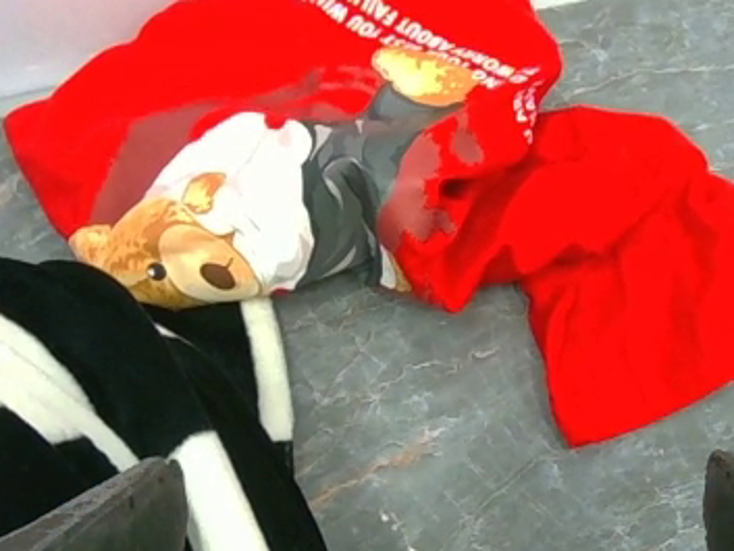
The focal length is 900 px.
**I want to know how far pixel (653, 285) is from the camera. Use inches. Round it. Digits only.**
18

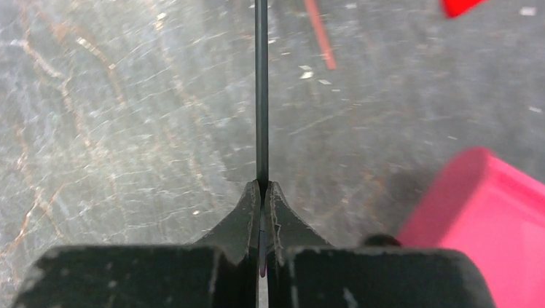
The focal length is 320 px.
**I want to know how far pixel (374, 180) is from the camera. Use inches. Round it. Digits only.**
12

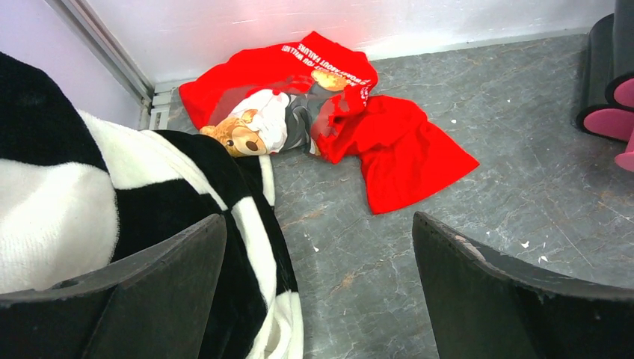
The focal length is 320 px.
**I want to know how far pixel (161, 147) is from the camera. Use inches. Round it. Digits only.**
10

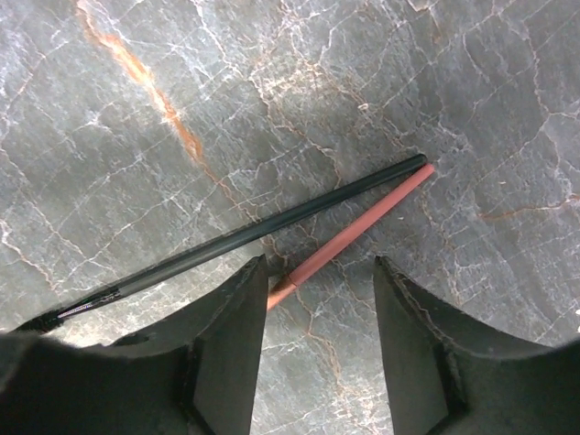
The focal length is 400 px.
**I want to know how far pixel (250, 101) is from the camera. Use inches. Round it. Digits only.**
6

